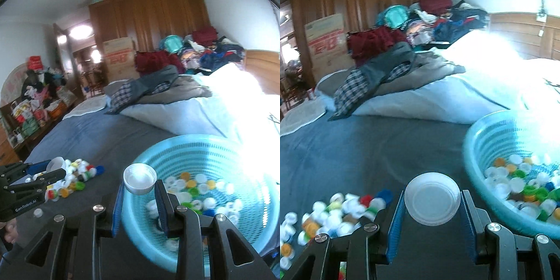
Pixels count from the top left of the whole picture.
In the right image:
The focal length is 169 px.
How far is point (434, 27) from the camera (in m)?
1.332
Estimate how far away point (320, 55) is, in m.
1.137
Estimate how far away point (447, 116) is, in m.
0.588
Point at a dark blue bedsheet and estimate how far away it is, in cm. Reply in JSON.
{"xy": [347, 154], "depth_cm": 48.5}
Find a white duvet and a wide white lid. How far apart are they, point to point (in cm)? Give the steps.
White duvet: pixel (485, 93), depth ≈ 58.8 cm
Wide white lid: pixel (432, 198), depth ≈ 11.2 cm
Offset in the image plane ≈ 33.1 cm
Depth offset = 58.8 − 11.2 = 47.6 cm
Total distance = √(offset in the image plane² + depth offset²) = √(33.1² + 47.6²) = 58.0 cm
